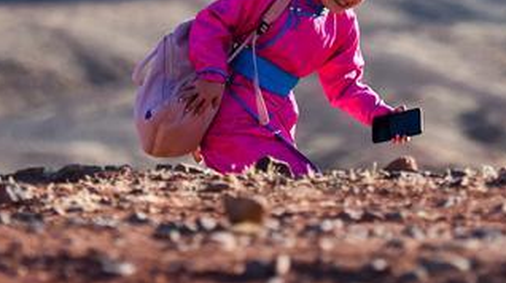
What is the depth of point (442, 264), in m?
4.60
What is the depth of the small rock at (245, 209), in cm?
535.2
